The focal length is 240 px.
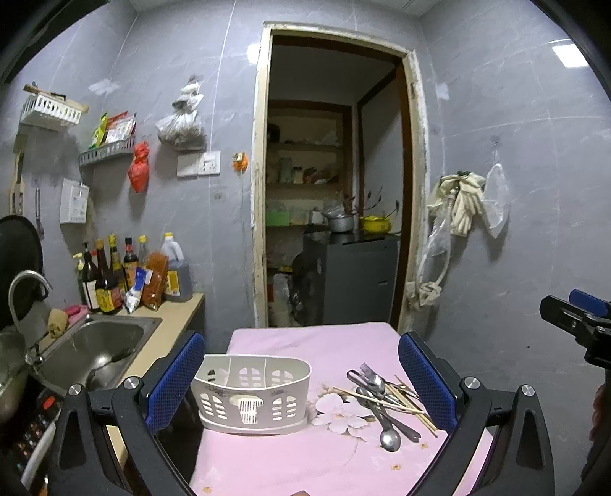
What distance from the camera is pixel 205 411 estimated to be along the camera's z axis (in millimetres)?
296

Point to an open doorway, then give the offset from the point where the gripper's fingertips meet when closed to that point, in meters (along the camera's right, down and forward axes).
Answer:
(332, 172), offset (0.302, -0.947, 2.020)

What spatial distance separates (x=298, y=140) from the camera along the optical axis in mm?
2035

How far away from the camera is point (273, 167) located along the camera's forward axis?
6.708ft

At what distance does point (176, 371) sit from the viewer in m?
0.077

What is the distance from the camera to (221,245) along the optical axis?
85.8 centimetres

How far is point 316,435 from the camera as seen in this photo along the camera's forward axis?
1.027 ft

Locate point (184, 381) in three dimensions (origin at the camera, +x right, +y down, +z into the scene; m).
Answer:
(-0.049, 0.049, 0.081)

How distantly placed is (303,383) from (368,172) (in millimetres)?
1894

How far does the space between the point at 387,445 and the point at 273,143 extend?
225.0 centimetres

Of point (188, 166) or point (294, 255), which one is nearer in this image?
point (188, 166)

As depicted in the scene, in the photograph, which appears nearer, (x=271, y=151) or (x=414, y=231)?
(x=414, y=231)

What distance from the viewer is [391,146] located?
1.400m

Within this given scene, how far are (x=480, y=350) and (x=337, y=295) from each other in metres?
0.865

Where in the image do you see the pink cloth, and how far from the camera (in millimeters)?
[325, 454], 273 millimeters

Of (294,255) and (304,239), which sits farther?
(294,255)

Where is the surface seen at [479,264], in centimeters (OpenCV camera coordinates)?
(70.2, -0.4, 73.8)

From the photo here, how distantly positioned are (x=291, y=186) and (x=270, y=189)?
0.209 m

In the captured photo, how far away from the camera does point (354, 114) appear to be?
1.889 metres
